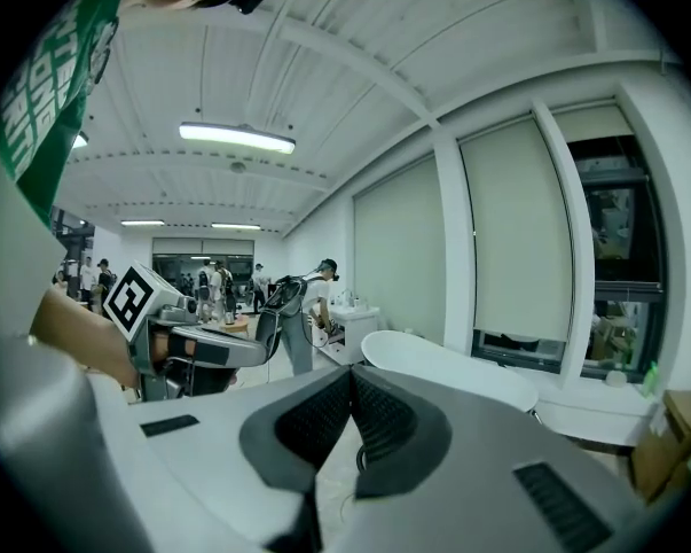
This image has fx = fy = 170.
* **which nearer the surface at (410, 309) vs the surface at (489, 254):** surface at (489, 254)
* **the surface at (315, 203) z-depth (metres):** 3.2
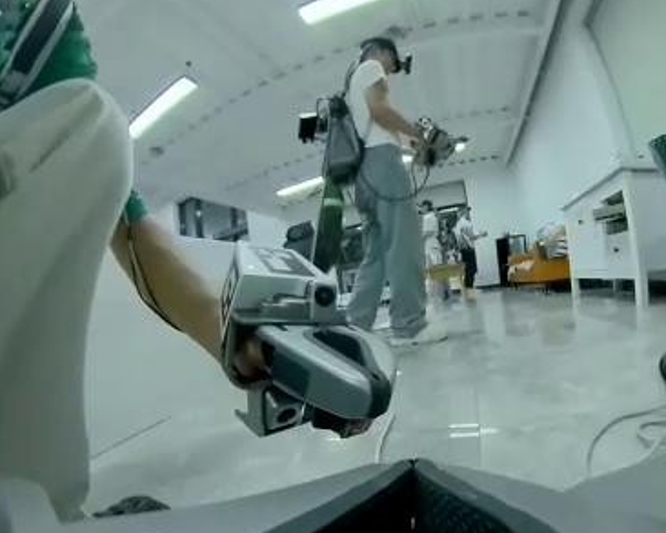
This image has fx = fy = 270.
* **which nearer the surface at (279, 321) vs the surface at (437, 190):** surface at (279, 321)
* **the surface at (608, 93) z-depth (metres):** 1.4
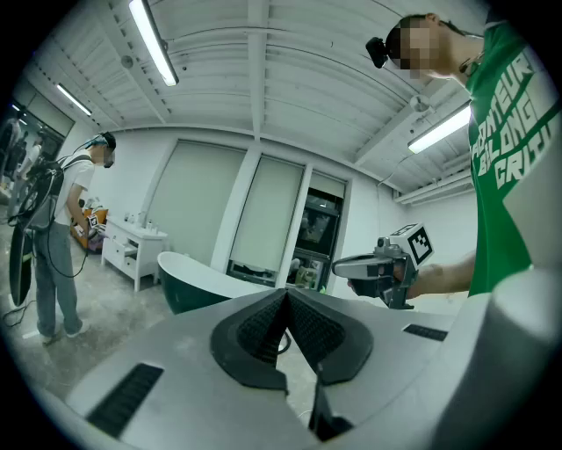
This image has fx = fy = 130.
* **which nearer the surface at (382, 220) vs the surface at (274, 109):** surface at (274, 109)
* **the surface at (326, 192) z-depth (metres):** 2.2
